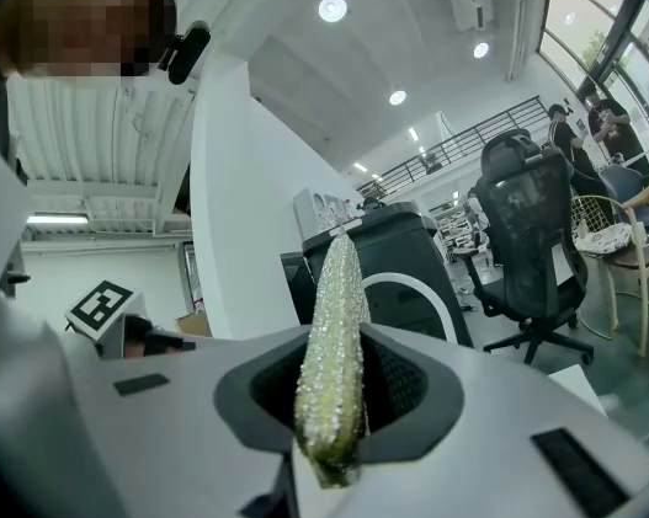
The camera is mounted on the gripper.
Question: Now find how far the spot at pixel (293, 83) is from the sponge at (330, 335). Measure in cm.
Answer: Around 519.1 cm, point to point.

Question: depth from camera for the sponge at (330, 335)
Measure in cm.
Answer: It's about 8.5 cm away.

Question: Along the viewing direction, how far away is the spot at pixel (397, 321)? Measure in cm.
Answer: It's 64.7 cm away.

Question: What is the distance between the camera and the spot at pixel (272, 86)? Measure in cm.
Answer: Roughly 317.6 cm from the viewpoint.

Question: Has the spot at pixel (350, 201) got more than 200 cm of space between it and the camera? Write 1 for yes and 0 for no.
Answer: 1

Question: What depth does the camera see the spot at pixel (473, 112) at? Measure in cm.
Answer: Approximately 339.0 cm.

